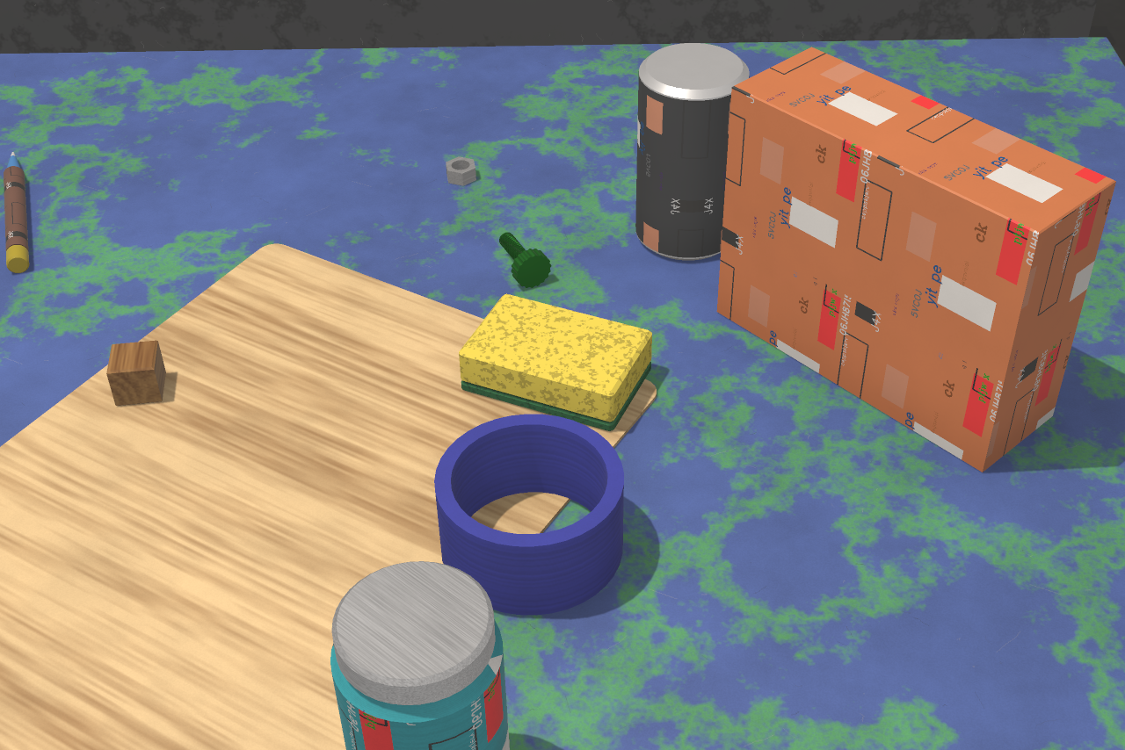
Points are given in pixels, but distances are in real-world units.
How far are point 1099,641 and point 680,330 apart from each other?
0.987 feet

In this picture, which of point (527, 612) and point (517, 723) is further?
point (527, 612)

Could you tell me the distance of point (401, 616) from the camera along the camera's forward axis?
1.814ft

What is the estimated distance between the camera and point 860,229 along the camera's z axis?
75.6cm

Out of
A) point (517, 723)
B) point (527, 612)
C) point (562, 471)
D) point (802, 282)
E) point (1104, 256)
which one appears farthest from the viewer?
point (1104, 256)

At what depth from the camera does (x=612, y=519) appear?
687 mm

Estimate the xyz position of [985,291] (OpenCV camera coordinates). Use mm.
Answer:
(207, -41, 710)

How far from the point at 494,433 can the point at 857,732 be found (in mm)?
226

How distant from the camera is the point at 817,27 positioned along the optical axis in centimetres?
121.0

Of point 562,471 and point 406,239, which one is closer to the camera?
point 562,471

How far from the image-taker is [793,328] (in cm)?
83.3

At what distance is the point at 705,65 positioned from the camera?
865 millimetres

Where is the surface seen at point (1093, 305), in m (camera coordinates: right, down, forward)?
(0.322, -0.042, 0.879)

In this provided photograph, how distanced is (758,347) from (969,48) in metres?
0.418

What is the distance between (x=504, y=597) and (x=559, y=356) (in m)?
0.162

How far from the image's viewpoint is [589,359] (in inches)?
31.46

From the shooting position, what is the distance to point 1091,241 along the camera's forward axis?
718 millimetres
